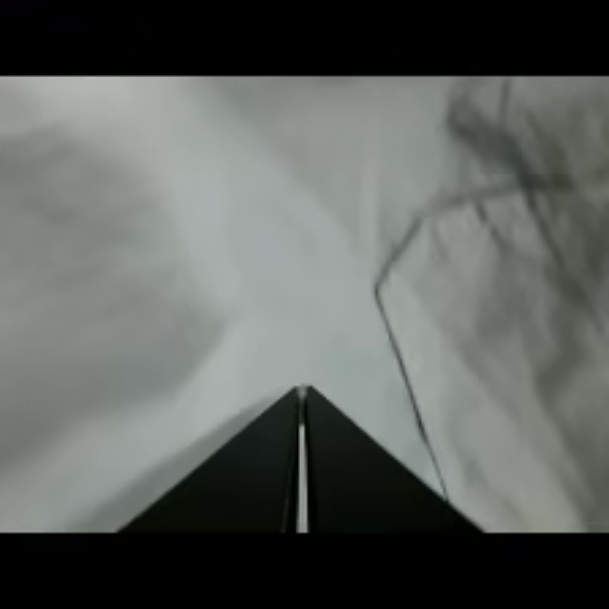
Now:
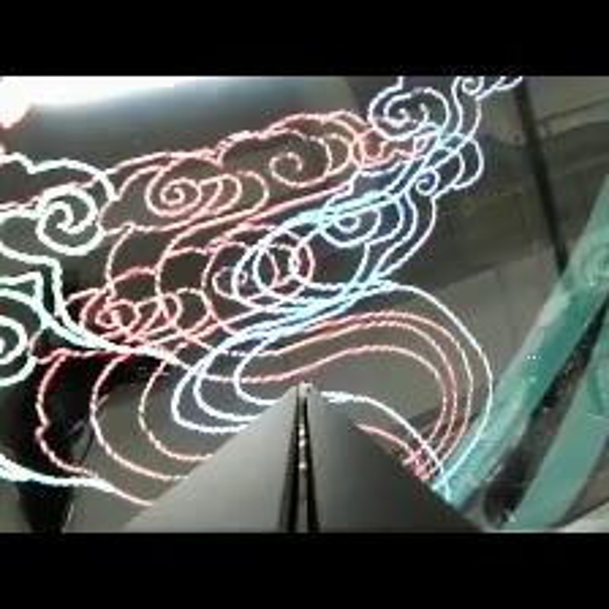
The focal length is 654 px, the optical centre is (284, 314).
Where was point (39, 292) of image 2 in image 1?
out of view
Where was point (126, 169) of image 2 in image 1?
out of view
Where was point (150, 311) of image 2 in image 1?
out of view
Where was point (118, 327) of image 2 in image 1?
out of view
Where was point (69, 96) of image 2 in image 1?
out of view
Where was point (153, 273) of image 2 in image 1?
out of view
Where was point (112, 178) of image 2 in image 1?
out of view
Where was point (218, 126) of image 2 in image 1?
out of view
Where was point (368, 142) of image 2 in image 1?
out of view
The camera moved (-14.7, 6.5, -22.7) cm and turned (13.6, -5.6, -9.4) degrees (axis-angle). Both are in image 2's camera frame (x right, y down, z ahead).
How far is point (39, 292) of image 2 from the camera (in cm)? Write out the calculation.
Match in image 1: out of view, so can't triangulate
Depth by eye ≈ 34.3 cm
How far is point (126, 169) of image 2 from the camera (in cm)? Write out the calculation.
Match in image 1: out of view, so can't triangulate
Depth by eye ≈ 35.6 cm
